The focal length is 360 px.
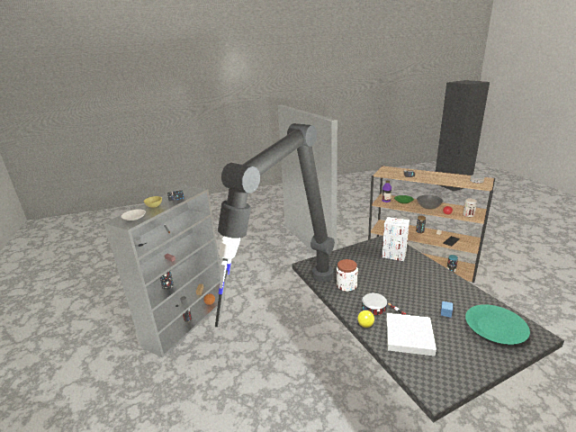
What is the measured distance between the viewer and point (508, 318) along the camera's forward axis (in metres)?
1.196

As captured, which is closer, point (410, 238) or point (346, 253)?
point (346, 253)

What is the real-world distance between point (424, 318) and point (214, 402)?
1207 millimetres

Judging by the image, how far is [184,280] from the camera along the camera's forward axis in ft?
7.293

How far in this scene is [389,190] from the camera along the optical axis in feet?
9.058

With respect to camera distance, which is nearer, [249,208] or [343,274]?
[249,208]

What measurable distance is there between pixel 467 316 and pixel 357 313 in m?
0.355

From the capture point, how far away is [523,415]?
1.698m

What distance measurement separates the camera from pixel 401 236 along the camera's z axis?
1502mm

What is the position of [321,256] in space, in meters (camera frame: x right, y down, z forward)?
(0.130, 0.158, 1.409)

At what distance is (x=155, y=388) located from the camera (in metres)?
1.938

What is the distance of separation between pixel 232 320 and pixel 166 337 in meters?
0.413

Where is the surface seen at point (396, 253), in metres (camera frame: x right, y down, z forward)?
(0.459, 0.158, 1.544)

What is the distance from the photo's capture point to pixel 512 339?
111.3 cm

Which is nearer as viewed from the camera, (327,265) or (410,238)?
(327,265)

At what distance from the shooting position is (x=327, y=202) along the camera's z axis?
267.6 cm

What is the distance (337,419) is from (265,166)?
137.6 centimetres

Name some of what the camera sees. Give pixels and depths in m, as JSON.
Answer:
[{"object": "can", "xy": [374, 303], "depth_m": 1.257}, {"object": "box", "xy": [410, 334], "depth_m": 1.131}, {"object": "plate", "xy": [498, 324], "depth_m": 1.181}, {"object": "jar", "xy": [346, 274], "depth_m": 1.344}]
